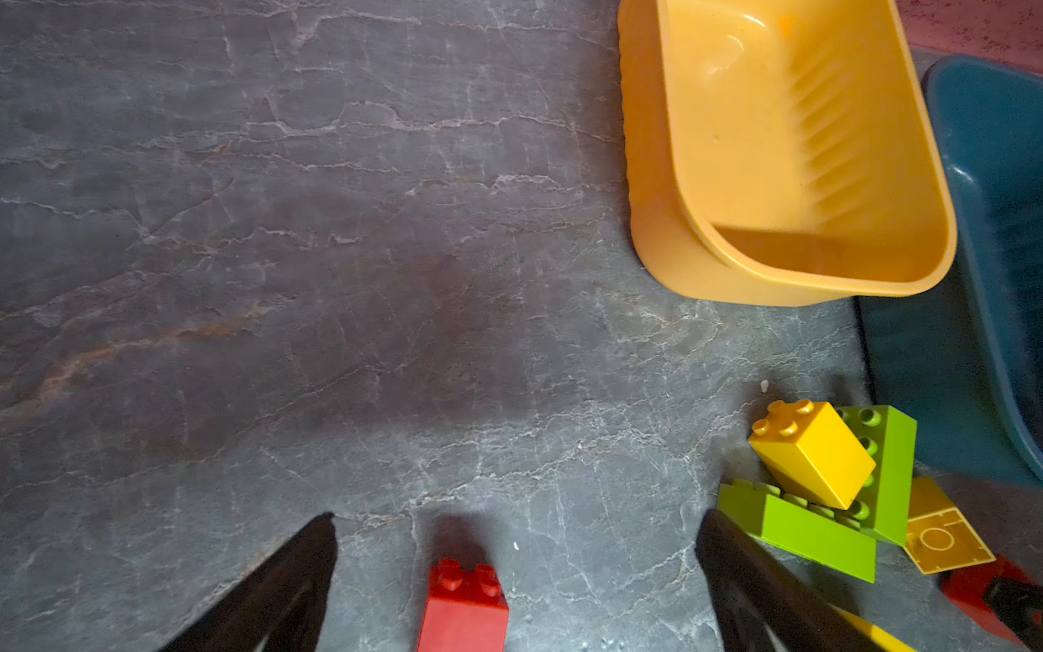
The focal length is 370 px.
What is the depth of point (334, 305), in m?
0.18
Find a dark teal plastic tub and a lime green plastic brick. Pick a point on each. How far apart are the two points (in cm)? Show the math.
Dark teal plastic tub: at (950, 392), depth ≈ 19.2 cm
Lime green plastic brick: at (798, 526), depth ≈ 17.4 cm
Difference in the image plane ≈ 10.9 cm
Depth difference = 19.2 - 17.4 = 1.8 cm
Total distance = √(difference in the image plane² + depth difference²) = √(10.9² + 1.8²) = 11.0 cm
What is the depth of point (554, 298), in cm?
20.9
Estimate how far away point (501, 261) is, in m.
0.21
